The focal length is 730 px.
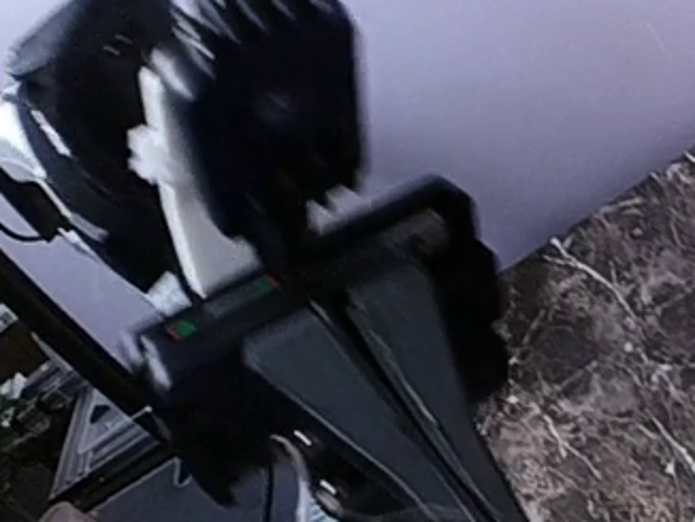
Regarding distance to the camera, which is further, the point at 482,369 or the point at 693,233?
the point at 693,233

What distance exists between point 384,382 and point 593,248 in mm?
545

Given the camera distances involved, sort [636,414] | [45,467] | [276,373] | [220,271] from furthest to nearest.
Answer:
[45,467], [636,414], [220,271], [276,373]

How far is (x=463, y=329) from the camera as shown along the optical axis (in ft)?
0.696

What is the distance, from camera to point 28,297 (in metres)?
0.726

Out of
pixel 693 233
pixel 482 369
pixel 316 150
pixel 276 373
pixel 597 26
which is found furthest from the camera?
pixel 597 26

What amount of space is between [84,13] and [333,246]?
10.2cm

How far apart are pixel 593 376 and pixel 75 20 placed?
470mm

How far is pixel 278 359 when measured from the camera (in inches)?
6.45

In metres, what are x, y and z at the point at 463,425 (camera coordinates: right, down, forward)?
(0.024, 0.035, 0.152)

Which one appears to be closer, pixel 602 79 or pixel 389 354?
pixel 389 354

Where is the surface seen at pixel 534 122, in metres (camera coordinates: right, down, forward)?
(0.182, -0.137, 0.693)

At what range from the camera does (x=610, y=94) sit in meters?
0.685

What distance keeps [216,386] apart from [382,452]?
4.3 cm

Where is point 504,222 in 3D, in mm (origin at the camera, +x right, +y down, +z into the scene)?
(161, -40, 742)

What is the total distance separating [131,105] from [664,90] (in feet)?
2.079

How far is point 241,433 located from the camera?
0.177 metres

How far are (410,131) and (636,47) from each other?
0.795ft

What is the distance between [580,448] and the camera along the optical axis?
1.652 ft

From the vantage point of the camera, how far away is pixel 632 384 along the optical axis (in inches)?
20.23

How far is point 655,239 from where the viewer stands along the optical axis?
0.609 meters

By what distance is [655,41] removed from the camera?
2.168ft

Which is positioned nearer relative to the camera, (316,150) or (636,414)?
(316,150)
